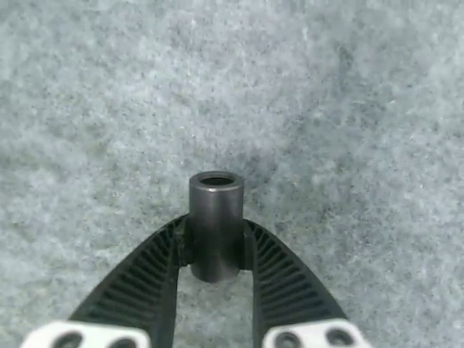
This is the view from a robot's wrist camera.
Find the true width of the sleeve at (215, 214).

1.9 cm.

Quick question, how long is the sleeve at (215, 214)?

4.0 cm.

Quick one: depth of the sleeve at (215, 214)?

11.0 cm.

